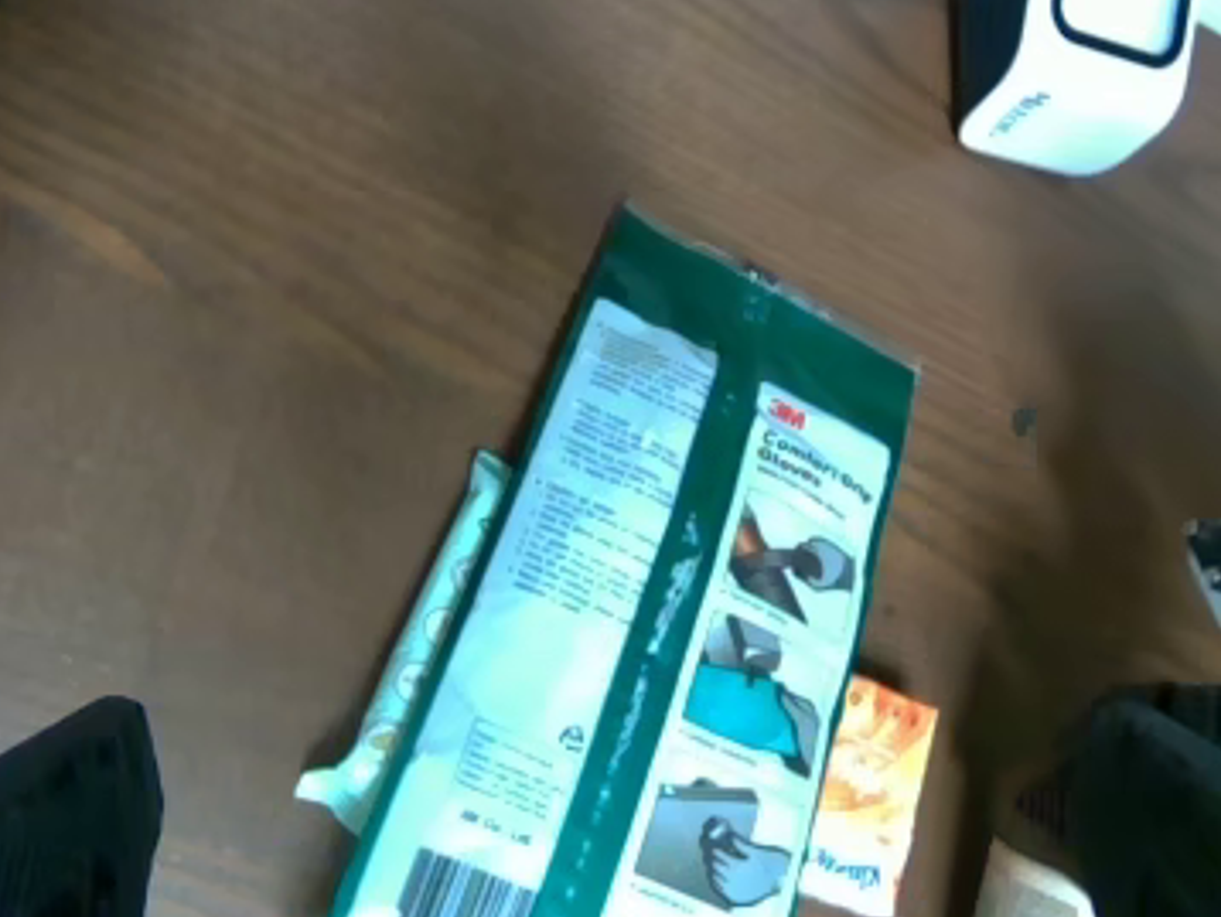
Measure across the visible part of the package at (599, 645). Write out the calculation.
Actual size ≈ 12.9 cm
Opposite edges: (471, 593), (828, 738)
Size in the image = √((828 - 471)² + (738 - 593)²) = 385 px
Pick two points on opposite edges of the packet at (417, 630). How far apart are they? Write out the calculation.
Actual size ≈ 12.4 cm
Opposite edges: (328, 809), (500, 465)
Size in the image = √((500 - 328)² + (809 - 465)²) = 385 px
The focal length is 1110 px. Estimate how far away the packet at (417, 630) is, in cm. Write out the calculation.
Depth = focal length · actual size / size in the image = 1110 · 12.4 / 385 = 35.8 cm
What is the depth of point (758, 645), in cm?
37.1
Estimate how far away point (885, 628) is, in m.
0.43
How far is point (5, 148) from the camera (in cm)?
36.3
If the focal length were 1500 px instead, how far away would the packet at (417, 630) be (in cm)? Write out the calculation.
Depth = focal length · actual size / size in the image = 1500 · 12.4 / 385 = 48.3 cm
